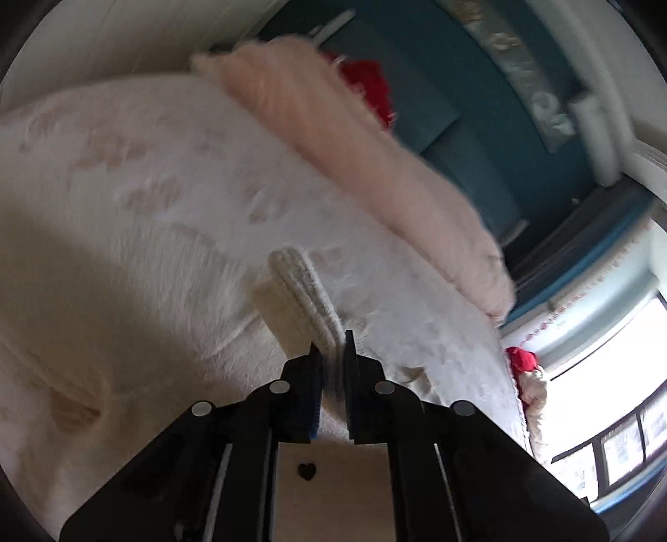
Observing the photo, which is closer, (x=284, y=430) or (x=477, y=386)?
(x=284, y=430)

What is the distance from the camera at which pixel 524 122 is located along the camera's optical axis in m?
1.173

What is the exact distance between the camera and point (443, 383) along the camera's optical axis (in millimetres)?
430

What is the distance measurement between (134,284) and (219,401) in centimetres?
11.3

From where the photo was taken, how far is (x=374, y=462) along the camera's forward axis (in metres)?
0.218

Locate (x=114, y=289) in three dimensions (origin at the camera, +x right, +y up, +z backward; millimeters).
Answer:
(-165, -14, -142)

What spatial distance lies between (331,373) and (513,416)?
1.058 meters

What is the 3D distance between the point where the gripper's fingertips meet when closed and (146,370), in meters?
0.133

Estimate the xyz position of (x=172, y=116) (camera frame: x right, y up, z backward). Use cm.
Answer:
(-25.6, 24.7, -29.4)

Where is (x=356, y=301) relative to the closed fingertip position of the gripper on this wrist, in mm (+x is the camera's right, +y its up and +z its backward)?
(35, -10, -250)

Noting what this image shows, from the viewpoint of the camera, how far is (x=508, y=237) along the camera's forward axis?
163.3cm

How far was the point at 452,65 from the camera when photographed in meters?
1.056

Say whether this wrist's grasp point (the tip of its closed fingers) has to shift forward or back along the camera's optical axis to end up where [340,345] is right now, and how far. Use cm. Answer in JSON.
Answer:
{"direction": "back", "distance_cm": 2.2}

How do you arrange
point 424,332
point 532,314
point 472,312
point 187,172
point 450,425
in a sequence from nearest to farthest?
point 450,425, point 187,172, point 424,332, point 472,312, point 532,314

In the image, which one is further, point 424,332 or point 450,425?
point 424,332

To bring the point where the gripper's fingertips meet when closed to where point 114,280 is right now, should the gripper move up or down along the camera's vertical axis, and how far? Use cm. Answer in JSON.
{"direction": "up", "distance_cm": 2.7}

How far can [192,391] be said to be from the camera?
0.152 metres

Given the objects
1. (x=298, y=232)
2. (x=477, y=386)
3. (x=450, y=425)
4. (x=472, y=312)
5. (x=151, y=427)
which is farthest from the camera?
(x=472, y=312)

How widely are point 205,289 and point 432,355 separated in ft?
1.393

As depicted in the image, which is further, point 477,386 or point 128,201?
point 477,386

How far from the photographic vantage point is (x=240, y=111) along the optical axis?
1.577ft

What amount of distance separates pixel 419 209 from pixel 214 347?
0.698 m

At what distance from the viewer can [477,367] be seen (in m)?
0.651

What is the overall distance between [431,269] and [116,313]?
84.2 cm

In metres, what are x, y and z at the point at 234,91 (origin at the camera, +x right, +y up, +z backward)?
(-0.246, 0.448, -0.493)

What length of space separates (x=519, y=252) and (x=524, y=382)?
3.502ft

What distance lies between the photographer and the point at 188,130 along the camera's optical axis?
30.6cm
